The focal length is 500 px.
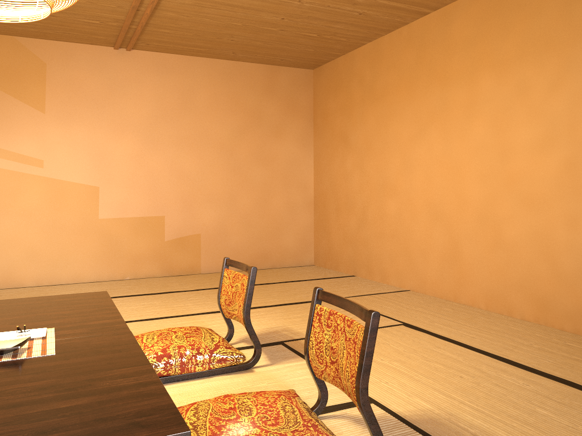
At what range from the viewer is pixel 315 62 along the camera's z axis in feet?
19.8

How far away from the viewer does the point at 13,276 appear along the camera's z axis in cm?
508

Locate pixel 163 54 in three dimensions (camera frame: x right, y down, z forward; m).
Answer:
(-1.42, -1.92, 5.59)

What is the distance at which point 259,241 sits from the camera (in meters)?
6.21

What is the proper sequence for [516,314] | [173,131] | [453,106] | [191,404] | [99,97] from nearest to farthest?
[191,404], [516,314], [453,106], [99,97], [173,131]

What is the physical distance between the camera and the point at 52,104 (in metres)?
5.14

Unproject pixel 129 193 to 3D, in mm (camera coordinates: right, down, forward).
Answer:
(-1764, -375, 5518)

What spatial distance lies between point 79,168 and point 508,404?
464cm

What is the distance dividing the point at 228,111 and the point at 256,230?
1.46m

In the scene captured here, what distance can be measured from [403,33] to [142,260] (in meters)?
3.60

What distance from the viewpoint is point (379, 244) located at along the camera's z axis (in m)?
5.23

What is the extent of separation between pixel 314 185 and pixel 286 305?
2.59 m

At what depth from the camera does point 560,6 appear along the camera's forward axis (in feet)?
10.8

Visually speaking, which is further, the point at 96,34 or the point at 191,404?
the point at 96,34

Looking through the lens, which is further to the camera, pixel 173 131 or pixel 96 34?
pixel 173 131

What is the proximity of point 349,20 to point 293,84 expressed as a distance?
177 centimetres

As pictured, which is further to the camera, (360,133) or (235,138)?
(235,138)

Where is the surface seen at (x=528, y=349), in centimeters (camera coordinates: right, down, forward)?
(140, 72, 296)

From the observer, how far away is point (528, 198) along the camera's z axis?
11.7 ft

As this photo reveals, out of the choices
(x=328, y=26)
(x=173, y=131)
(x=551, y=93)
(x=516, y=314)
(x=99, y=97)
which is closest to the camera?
(x=551, y=93)

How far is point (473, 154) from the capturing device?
403cm

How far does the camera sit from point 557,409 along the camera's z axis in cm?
215

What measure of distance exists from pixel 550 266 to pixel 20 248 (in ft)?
15.7
